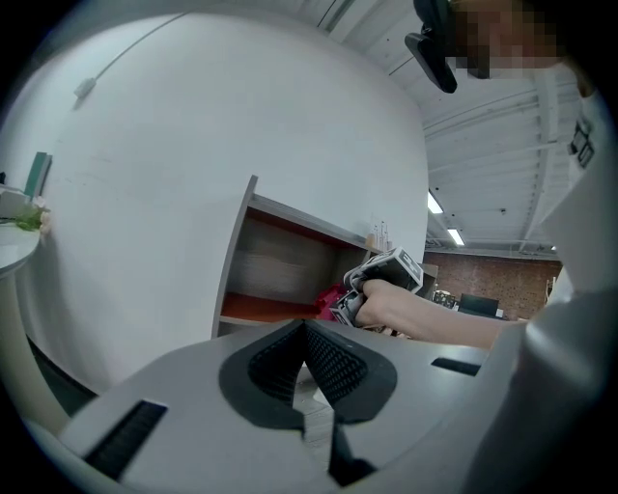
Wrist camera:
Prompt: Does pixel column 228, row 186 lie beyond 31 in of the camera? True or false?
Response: false

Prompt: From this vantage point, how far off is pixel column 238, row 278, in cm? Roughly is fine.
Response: 35 cm

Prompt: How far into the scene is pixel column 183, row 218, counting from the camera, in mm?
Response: 298 mm

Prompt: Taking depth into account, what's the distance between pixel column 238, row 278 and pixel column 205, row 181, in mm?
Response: 269 mm

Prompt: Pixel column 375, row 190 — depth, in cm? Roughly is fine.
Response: 56 cm

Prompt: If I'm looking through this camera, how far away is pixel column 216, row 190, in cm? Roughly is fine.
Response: 33 cm

